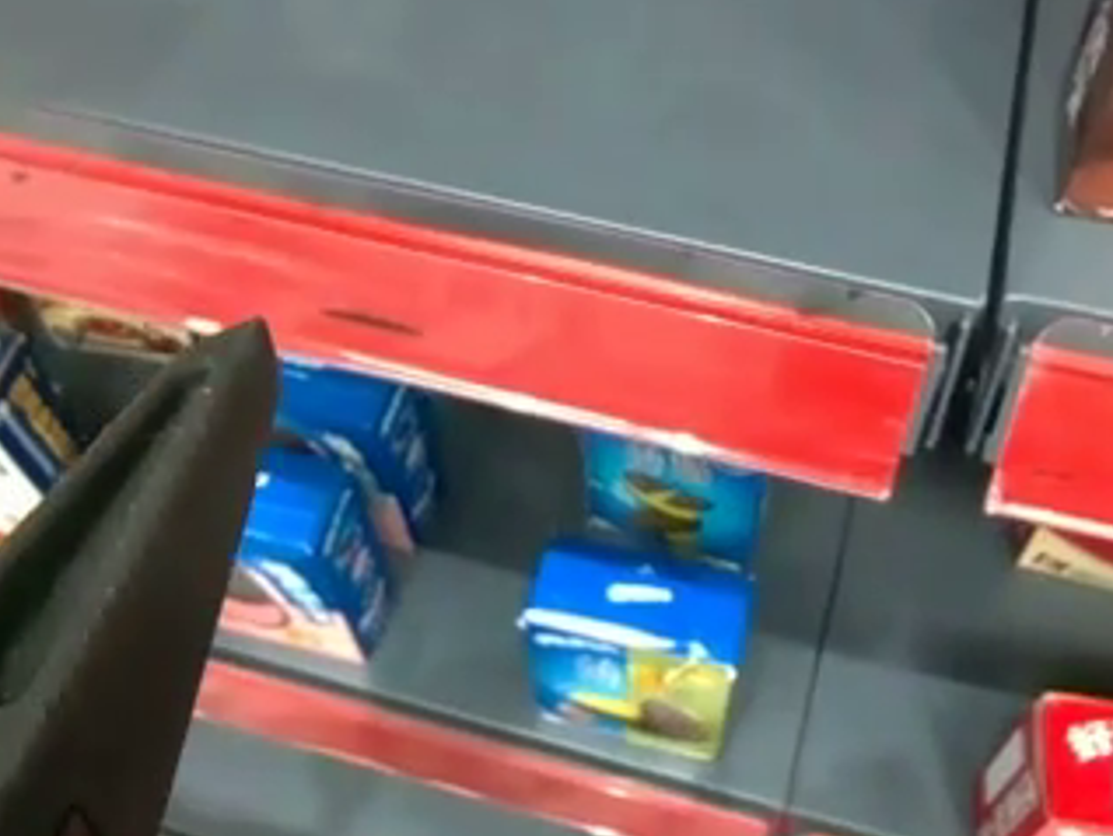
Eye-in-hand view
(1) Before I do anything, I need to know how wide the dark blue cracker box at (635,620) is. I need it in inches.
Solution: My estimate is 3.7 in.
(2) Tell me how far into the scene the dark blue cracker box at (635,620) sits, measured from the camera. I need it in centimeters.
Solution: About 48.0 cm from the camera.
